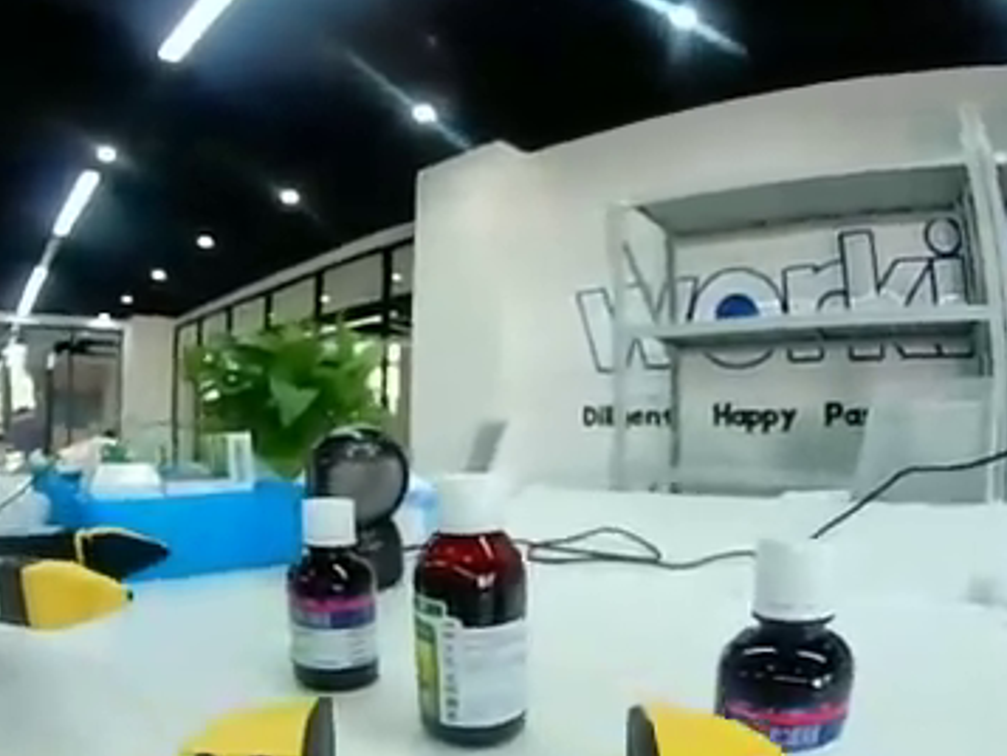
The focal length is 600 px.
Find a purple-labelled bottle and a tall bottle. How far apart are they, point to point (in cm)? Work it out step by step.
Purple-labelled bottle: at (331, 602), depth ~ 28.1 cm
Tall bottle: at (475, 624), depth ~ 22.6 cm
Offset in the image plane ~ 7.5 cm
Depth offset = 28.1 - 22.6 = 5.5 cm
Straight-line distance = sqrt(offset in the image plane**2 + depth offset**2) = sqrt(7.5**2 + 5.5**2) = 9.3 cm
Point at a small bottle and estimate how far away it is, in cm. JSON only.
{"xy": [788, 678], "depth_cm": 15.4}
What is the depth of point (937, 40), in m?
1.77
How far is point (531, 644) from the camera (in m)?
0.36
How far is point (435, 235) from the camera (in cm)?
361.8
